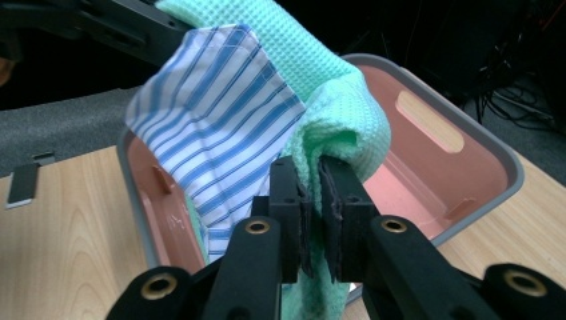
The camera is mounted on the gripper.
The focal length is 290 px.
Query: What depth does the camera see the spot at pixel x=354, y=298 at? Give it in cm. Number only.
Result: 14.9
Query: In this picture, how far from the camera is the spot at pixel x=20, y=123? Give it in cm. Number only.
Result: 123.1
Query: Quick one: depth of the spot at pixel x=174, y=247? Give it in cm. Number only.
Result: 24.7
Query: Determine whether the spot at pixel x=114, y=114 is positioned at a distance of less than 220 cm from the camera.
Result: Yes.
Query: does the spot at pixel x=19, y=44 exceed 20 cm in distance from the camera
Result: No.
